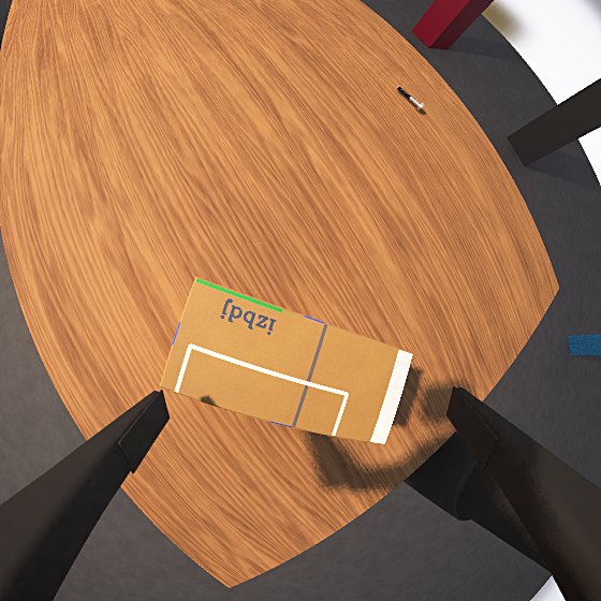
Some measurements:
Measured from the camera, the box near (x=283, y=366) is 0.123 m away.
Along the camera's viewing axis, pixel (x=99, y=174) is 0.179 m out.
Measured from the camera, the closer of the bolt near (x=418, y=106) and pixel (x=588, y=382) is the bolt near (x=418, y=106).
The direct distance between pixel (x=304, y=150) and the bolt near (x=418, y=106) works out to 0.165 m.
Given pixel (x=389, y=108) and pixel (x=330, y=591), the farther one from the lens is pixel (x=330, y=591).
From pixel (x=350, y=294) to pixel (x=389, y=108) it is 0.214 m.
